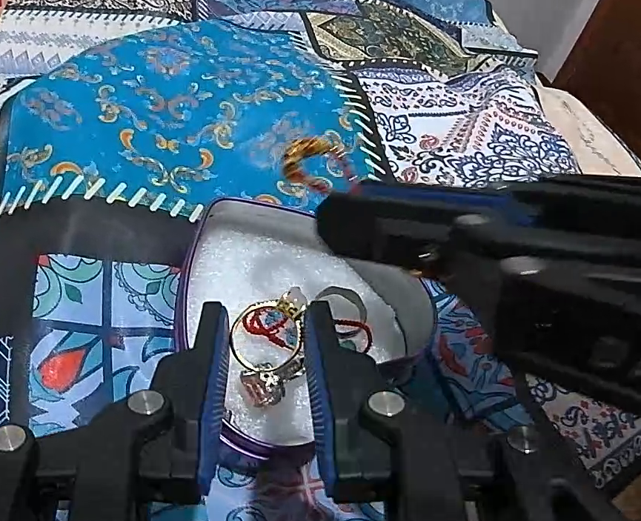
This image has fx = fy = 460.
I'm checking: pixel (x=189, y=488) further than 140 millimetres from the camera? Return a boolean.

false

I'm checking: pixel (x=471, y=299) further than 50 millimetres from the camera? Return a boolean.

true

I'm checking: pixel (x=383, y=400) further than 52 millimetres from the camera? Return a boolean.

true

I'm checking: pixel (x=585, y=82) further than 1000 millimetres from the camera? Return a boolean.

true

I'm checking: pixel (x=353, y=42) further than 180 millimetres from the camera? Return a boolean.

true

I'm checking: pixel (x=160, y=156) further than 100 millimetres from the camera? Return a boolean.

true

